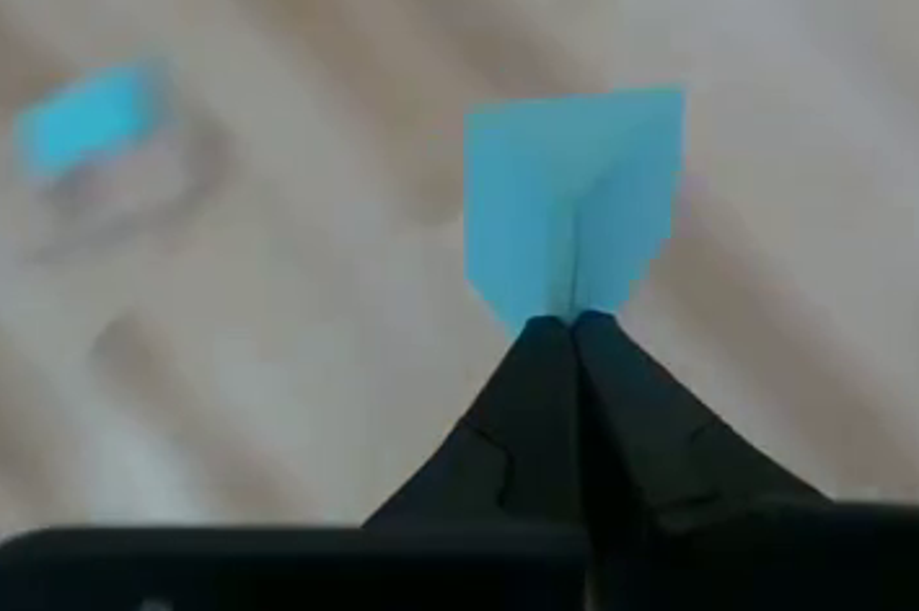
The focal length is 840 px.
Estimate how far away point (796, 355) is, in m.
0.312
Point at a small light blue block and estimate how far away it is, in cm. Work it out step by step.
Location: (97, 117)
Edges: (74, 82), (104, 154)
Apparent size = sqrt((104 - 74)**2 + (154 - 82)**2) = 78 px
Physical size ~ 3.3 cm
Distance = focal length * physical size / apparent size = 840 * 3.3 / 78 = 35.5 cm
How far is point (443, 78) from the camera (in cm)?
33.2
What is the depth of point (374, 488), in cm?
36.6
